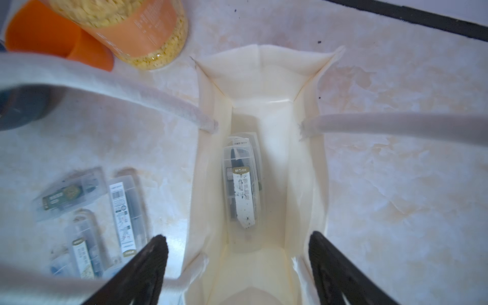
Should the jaws be shifted right to match up with the orange cup @ (x=39, y=32)?
No.

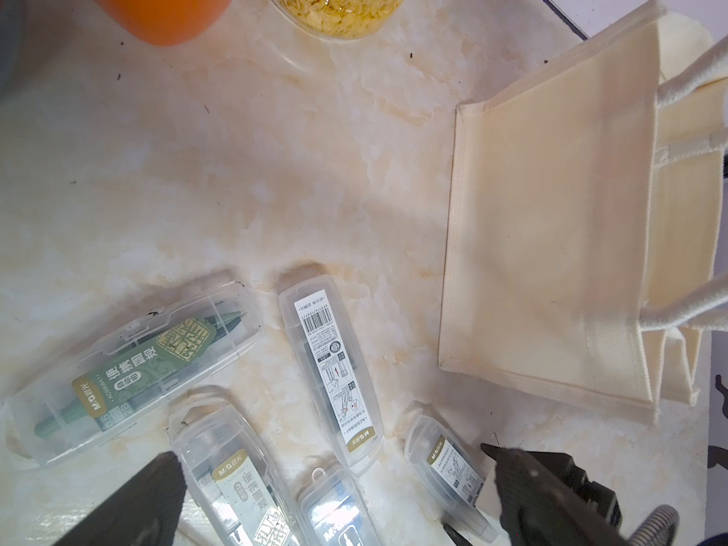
Should the jaws be shifted right to match up with the canvas bag @ (x=582, y=292)?
Yes.

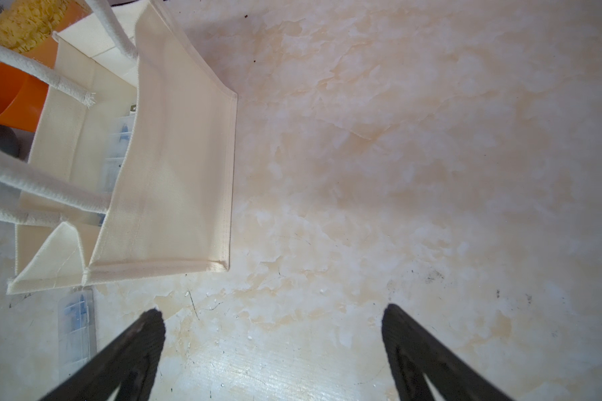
Should the jaws be shifted right to match up with the bag @ (x=164, y=231)?
No.

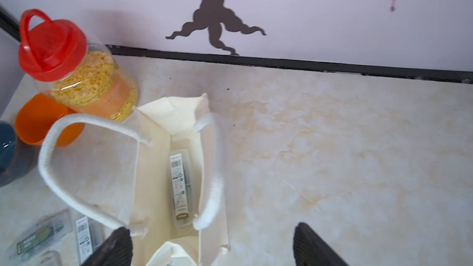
Should the jaws be shifted right to match up with the red-lidded jar @ (x=72, y=66)?
No.

